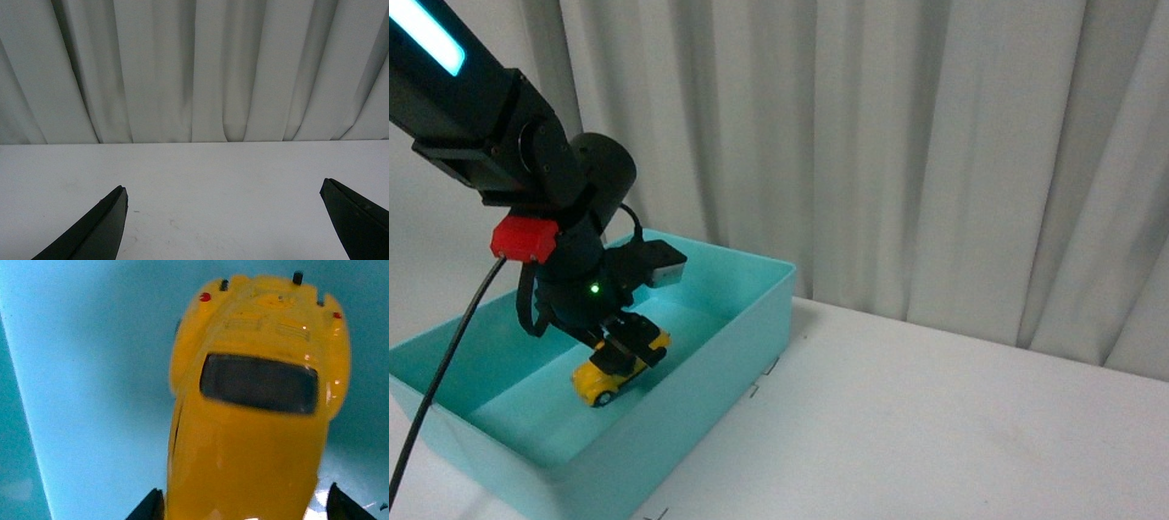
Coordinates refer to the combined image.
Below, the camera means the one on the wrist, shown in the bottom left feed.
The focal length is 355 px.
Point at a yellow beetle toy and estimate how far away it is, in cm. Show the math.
Position in the image: (252, 457)
Edge pixels: (173, 418), (324, 446)
Apparent size = sqrt((324 - 173)^2 + (446 - 418)^2) = 154 px
Real size ≈ 3.7 cm
Distance = focal length * real size / apparent size = 355 * 3.7 / 154 = 8.5 cm
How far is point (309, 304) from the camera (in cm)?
9.3
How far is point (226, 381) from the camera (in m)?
0.081
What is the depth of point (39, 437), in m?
0.153
